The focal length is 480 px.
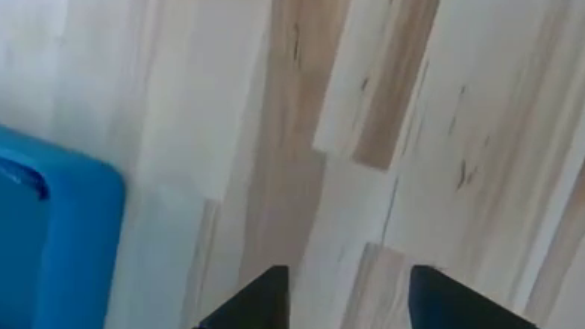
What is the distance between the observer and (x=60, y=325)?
28.3 centimetres

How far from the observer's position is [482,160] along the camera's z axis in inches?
9.56

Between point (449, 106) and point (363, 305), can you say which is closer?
point (449, 106)

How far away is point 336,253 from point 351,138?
6.5cm

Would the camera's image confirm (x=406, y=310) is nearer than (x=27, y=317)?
Yes

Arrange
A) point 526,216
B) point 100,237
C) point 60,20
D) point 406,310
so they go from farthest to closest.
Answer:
point 60,20
point 100,237
point 406,310
point 526,216

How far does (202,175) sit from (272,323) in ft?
0.740

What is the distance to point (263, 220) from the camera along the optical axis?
28.6 centimetres

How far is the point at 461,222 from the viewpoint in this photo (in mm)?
248

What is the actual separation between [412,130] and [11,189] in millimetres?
280

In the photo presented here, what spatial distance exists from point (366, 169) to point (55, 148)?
0.199 m

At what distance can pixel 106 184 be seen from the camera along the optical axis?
0.299 m

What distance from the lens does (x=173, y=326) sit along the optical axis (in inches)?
12.31

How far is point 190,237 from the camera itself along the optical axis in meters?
0.304

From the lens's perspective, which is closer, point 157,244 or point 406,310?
point 406,310

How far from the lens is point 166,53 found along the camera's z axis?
30.0 cm

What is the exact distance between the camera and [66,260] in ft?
0.890

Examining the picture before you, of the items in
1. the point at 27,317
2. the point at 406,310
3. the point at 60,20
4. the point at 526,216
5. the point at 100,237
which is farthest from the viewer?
the point at 27,317

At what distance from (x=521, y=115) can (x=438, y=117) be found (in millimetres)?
40

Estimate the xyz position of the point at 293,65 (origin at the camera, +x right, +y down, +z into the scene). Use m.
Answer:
(0.001, -0.054, 0.273)

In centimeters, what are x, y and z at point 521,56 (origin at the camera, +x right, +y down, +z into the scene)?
(11.1, -5.2, 23.4)

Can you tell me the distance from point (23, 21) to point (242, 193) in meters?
0.190

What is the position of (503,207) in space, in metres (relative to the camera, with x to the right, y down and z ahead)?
(0.108, 0.022, 0.241)
